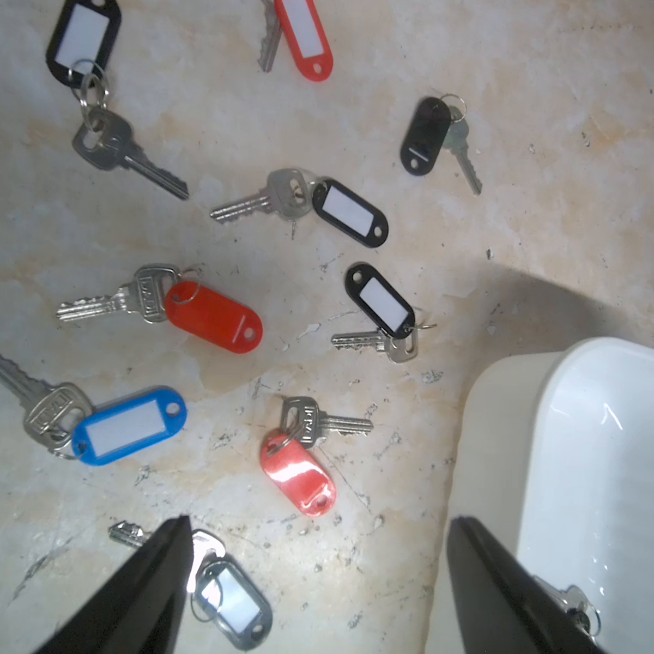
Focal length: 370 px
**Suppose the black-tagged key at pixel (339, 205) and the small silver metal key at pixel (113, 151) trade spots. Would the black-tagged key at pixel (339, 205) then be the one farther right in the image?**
No

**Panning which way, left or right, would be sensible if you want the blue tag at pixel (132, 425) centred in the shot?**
Left

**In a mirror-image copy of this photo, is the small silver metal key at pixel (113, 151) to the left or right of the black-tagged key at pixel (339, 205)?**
Right

